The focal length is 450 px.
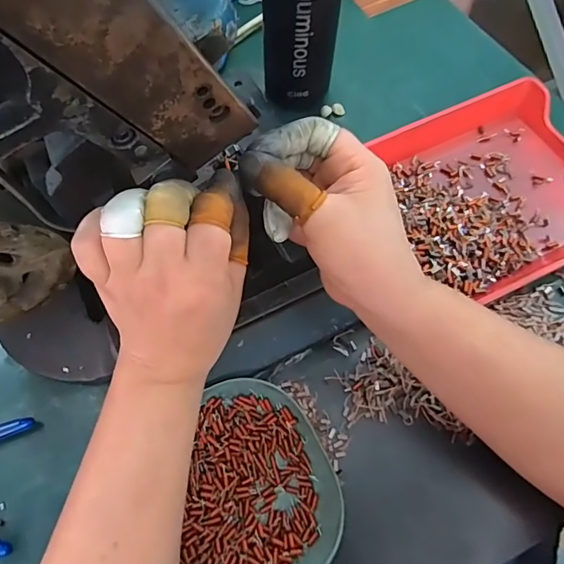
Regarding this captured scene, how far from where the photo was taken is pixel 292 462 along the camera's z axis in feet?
1.161

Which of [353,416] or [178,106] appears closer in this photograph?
[178,106]

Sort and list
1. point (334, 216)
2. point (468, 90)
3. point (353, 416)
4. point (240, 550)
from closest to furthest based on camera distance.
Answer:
point (334, 216) < point (240, 550) < point (353, 416) < point (468, 90)

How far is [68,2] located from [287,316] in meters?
0.278

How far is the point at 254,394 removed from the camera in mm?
365

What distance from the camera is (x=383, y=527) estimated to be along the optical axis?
34.9 centimetres

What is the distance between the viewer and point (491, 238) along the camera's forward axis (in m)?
0.411

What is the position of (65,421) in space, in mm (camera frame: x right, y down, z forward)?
(-177, 112, 364)

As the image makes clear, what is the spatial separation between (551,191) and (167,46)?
0.413 metres

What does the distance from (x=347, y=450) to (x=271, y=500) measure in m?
0.066

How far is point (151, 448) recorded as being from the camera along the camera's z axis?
0.835ft

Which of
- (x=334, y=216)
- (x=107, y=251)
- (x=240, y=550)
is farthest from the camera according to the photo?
(x=240, y=550)

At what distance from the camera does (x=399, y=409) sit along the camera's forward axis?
0.377 m

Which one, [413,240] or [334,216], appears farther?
[413,240]

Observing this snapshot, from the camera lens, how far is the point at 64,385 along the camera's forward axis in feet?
1.208

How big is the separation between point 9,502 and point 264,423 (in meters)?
0.199

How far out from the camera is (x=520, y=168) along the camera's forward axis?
45.6cm

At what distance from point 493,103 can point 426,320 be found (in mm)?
314

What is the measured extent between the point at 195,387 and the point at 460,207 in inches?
11.41

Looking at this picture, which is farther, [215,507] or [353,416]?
[353,416]

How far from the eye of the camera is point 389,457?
1.196ft

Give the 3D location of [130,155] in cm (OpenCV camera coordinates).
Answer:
(-7.1, -5.9, 19.8)

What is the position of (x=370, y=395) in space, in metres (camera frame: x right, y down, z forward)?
(0.066, 0.086, 0.379)
